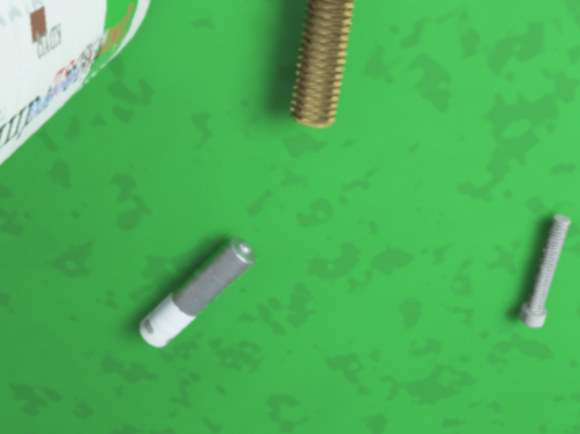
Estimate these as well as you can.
In this image, the depth of the bolt @ (329, 12) is roughly 157 mm.
Measured in 3D, the distance from the bolt @ (329, 12) to the battery @ (198, 290) is 90 mm.
From the lens, the battery @ (198, 290) is about 201 mm away.
